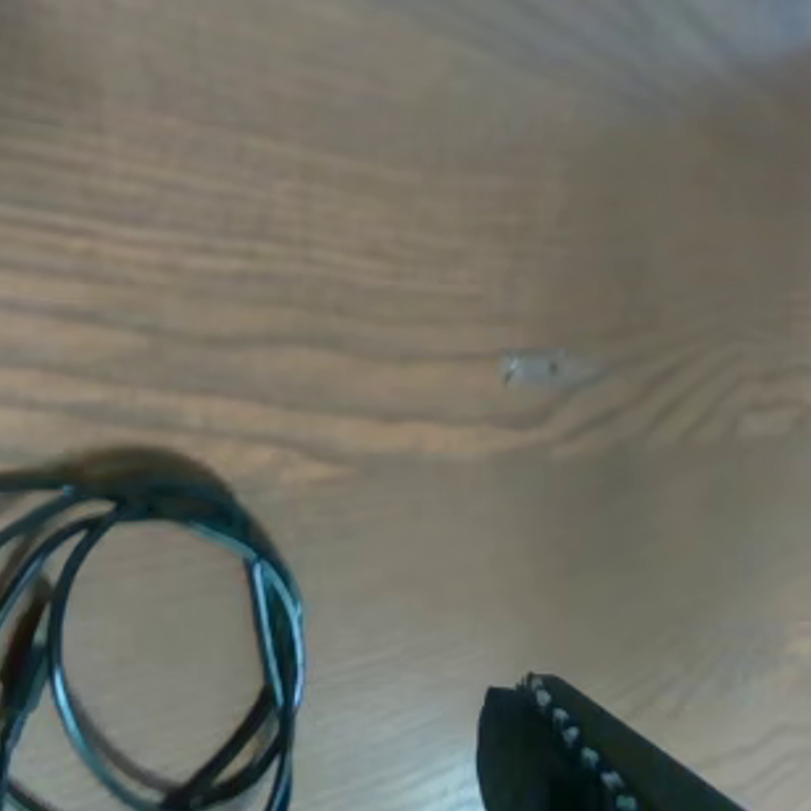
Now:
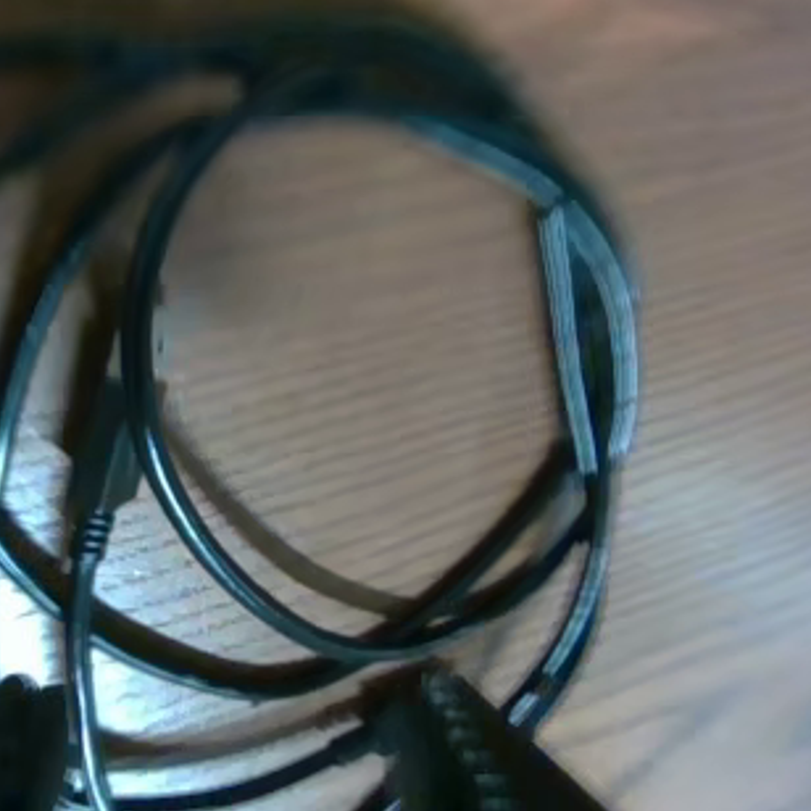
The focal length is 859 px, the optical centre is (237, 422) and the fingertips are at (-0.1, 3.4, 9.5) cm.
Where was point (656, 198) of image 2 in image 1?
[309, 554]
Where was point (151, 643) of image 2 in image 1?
[36, 803]
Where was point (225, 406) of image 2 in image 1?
[84, 661]
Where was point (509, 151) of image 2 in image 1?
[230, 536]
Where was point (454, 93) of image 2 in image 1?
[206, 509]
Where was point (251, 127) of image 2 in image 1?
[117, 525]
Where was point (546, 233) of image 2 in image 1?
[254, 573]
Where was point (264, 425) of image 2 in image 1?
[103, 673]
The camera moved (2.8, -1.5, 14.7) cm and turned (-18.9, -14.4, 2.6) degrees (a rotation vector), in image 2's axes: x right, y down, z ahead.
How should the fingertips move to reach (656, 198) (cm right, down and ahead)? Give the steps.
Same point in image 1: (309, 554)
Lens distortion: small
Corrected for the turn = (309, 554) rotated by (18.9, 14.4, -2.6) degrees = (539, 257)
Shift in x = 539 − 656 = -117 px
Pixels from centre = 539 − 237 = 302 px
Depth = (focal length × move right − pixels from centre × move ahead) / shift = (859 × 2.8 − 302 × 14.7) / (-117) = (2405.2 − 4439.4) / (-117) = -2034.2 / (-117) = 17.4 cm
Right of the camera = (x − centre x) × depth / focal length = (656 − 237) × 17.4 / 859 = 8.5 cm
Down from the camera = (y − centre y) × depth / focal length = (198 − 422) × 17.4 / 859 = -4.5 cm
From the fingertips = (right, down, depth) − fingertips = (8.5, -4.5, 17.4) − (-0.1, 3.4, 9.5) = (8.6, -7.9, 7.9) cm
Would the fingertips close on that exact spot? no
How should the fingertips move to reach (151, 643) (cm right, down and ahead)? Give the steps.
Same point in image 1: (36, 803)
Lens distortion: small
Corrected for the turn = (36, 803) rotated by (18.9, 14.4, -2.6) degrees = (274, 495)
Shift in y = 495 − 643 = -148 px
Pixels from centre = 495 − 422 = 73 px
Depth = (focal length × move down − pixels from centre × move ahead) / shift = (859 × (-1.5) − 73 × 14.7) / (-148) = (-1288.5 − 1073.1) / (-148) = -2361.6 / (-148) = 16.0 cm
Right of the camera = (x − centre x) × depth / focal length = (151 − 237) × 16.0 / 859 = -1.6 cm
Down from the camera = (y − centre y) × depth / focal length = (643 − 422) × 16.0 / 859 = 4.1 cm
From the fingertips = (right, down, depth) − fingertips = (-1.6, 4.1, 16.0) − (-0.1, 3.4, 9.5) = (-1.5, 0.7, 6.5) cm
Would the fingertips close on that exact spot? no
